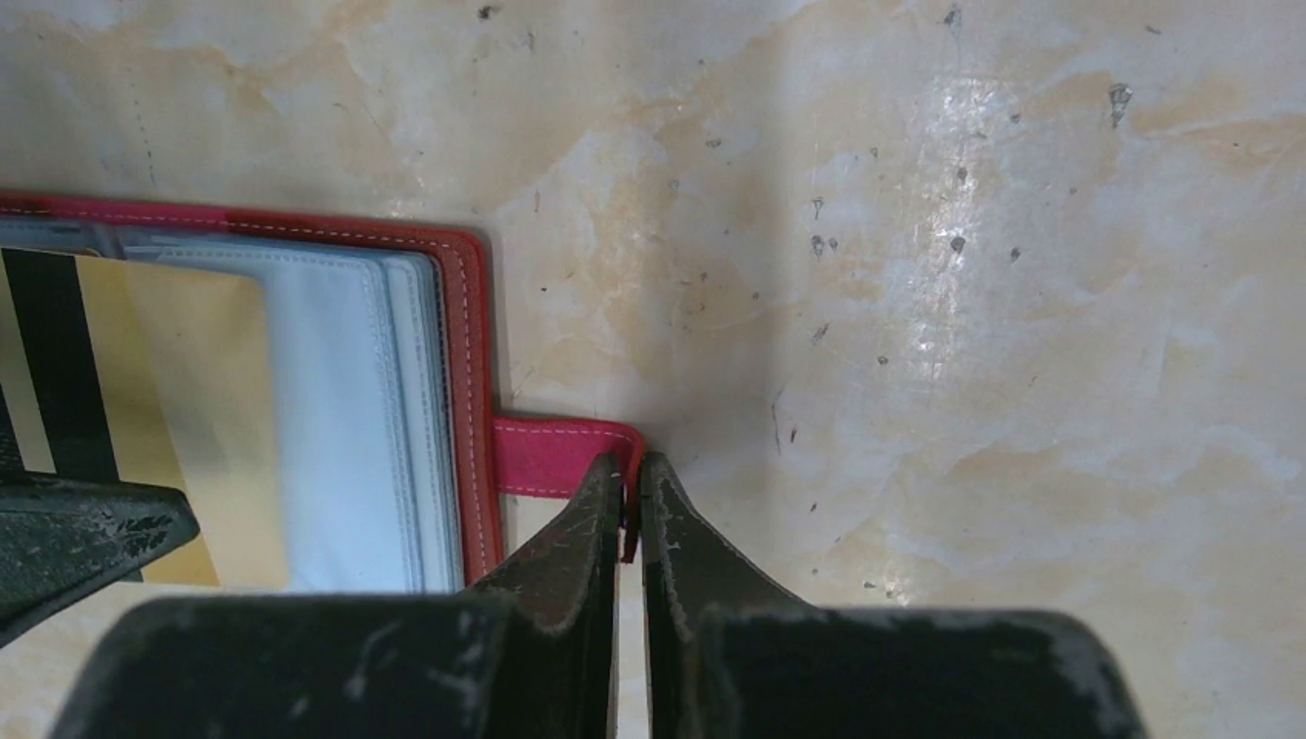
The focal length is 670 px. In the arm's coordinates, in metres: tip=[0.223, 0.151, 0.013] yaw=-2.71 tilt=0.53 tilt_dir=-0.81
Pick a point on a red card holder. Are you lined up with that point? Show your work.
Red card holder: at (519, 454)
Where the gripper would land: (637, 460)
Gap right in the image ≈ -0.026 m
Gap up in the image ≈ 0.001 m
Image right, in the arm's axes = (cos(yaw), sin(yaw)) = (cos(-2.71), sin(-2.71)) = (-0.908, -0.418)
Image up, in the arm's axes = (-sin(yaw), cos(yaw)) = (0.418, -0.908)
Move = gap right × image right + gap up × image up = -0.026 × (-0.908, -0.418) + 0.001 × (0.418, -0.908) = (0.024, 0.010) m
Target = tip + move = (0.223, 0.151) + (0.024, 0.010) = (0.247, 0.161) m
Length of the move = √(0.024² + 0.010²) = 0.026 m
Lined up (within 0.02 m)? 0.026 ≥ 0.02, so no
